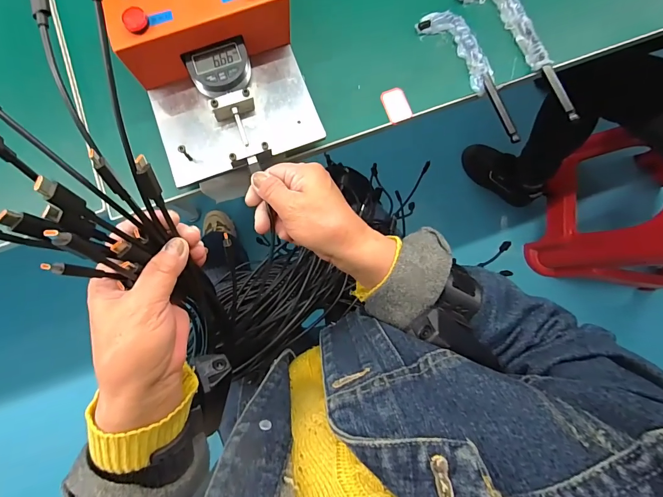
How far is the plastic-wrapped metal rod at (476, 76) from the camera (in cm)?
36.4
